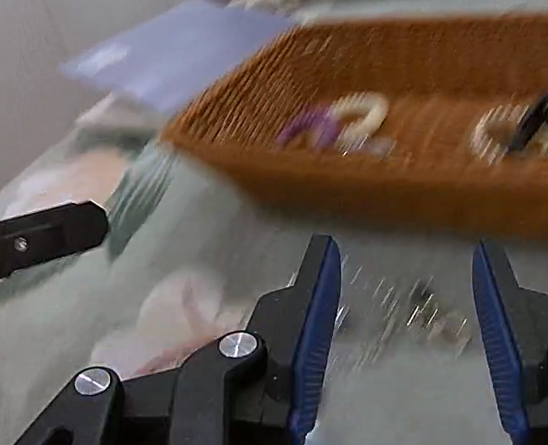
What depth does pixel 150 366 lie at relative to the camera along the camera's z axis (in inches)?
9.72

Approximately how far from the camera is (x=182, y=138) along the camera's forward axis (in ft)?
0.922

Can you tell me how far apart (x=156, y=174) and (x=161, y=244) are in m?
0.098

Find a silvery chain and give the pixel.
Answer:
(409, 310)

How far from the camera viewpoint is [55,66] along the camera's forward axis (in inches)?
46.75

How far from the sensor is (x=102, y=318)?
11.32 inches

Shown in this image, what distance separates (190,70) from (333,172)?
13.29 inches

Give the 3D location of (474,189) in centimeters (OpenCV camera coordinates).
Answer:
(7.9, -1.2, 18.5)

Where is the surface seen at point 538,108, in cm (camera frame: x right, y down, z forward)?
(13.0, -5.5, 21.7)

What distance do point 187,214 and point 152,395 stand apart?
26.7 cm

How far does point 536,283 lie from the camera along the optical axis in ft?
0.666

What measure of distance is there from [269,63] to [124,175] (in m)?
0.163

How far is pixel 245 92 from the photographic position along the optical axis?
343mm

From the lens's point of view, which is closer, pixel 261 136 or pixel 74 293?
pixel 74 293

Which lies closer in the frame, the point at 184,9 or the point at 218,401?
the point at 218,401

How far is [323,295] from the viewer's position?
103 millimetres

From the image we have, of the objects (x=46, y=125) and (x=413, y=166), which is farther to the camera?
(x=46, y=125)

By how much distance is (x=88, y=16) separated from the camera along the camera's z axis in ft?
4.037
